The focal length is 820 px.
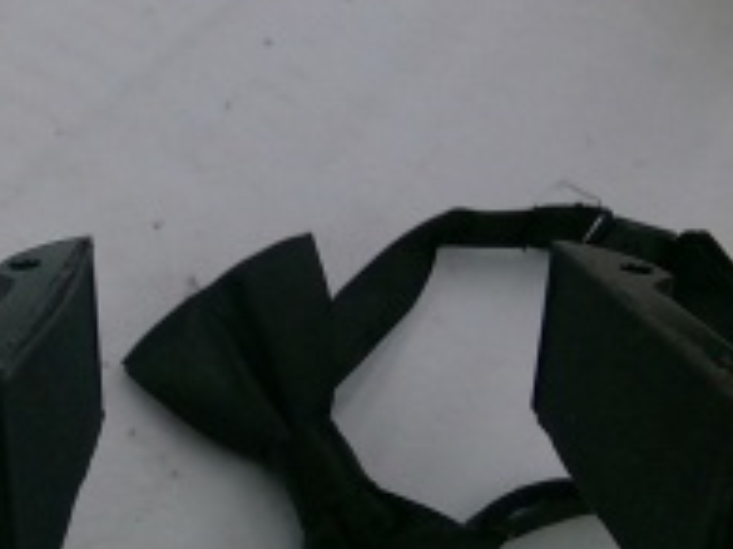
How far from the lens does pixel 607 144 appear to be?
23.3 cm

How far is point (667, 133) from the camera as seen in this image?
0.24 metres

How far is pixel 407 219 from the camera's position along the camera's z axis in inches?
8.12

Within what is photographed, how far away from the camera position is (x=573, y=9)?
259 millimetres

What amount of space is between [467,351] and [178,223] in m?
0.07

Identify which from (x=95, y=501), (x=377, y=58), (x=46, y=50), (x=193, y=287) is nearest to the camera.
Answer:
(x=95, y=501)

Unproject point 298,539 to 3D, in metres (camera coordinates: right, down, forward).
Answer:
(-0.014, 0.052, 0.161)

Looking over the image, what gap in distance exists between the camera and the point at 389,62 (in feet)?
0.77

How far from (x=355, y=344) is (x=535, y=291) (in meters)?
0.05

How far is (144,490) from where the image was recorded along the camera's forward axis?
0.16 metres

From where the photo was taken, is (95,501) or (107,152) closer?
(95,501)

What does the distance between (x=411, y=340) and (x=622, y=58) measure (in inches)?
4.67

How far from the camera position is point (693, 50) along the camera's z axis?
0.26 meters

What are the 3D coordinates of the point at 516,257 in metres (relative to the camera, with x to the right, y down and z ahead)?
(0.036, -0.004, 0.208)

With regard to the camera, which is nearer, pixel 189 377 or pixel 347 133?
pixel 189 377

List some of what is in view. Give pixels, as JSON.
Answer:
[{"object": "bow tie", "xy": [328, 430]}]

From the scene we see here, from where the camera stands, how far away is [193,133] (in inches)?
8.15

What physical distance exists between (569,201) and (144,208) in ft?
0.35
